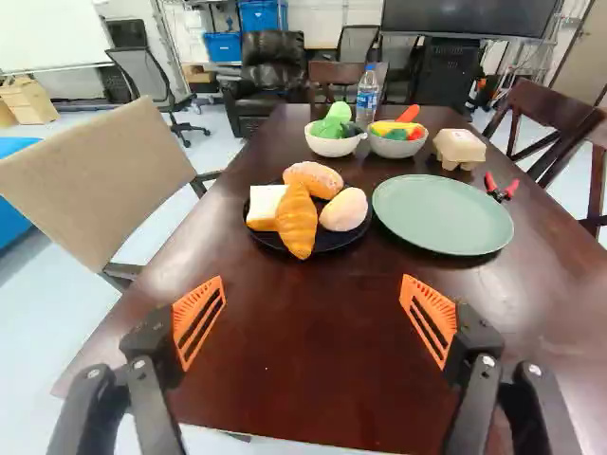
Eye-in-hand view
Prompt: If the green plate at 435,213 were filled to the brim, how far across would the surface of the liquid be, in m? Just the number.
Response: 0.239

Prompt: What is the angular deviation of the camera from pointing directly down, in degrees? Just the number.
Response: 48

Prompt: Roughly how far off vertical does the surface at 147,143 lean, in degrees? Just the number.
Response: 5

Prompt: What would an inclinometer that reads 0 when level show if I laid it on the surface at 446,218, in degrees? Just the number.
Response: 1

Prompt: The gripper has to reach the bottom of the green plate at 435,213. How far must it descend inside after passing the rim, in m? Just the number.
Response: 0.011

